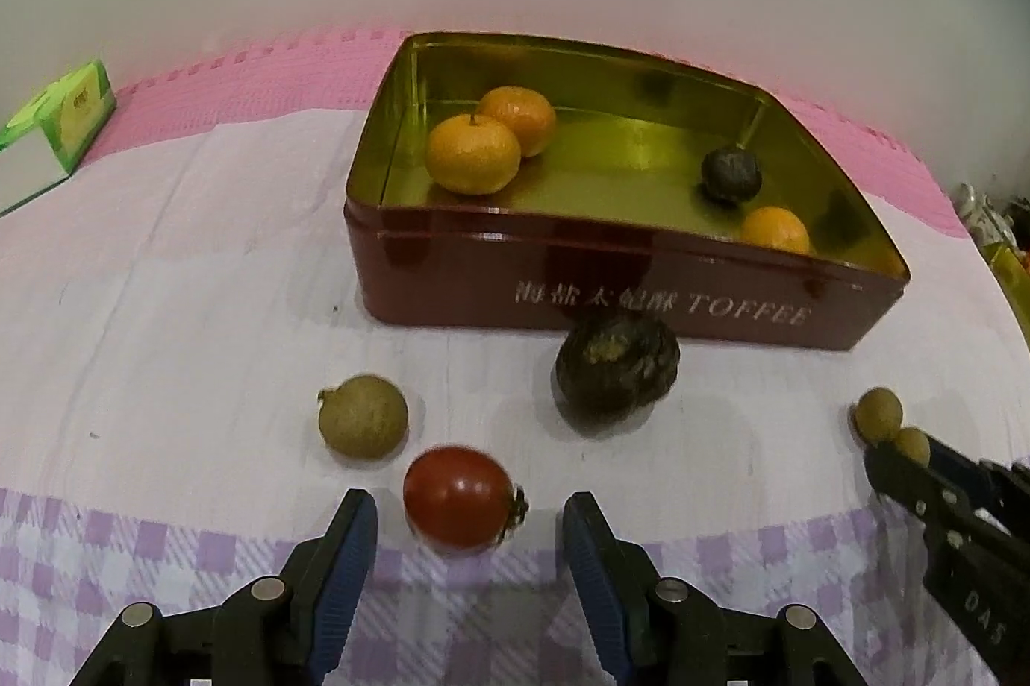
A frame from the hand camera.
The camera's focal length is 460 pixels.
(1) To push the dark fruit located at (616, 362) away from the small round red tomato located at (458, 496), should I put my hand on the right or left side of the dark fruit located at (616, 362), as seen from the camera?
Solution: left
(2) To switch this shot from landscape to portrait, suppose you rotate it a quarter turn to the right, clockwise. Would the small round red tomato located at (458, 496) then sit below or above the dark fruit located at (616, 362)?
Solution: above
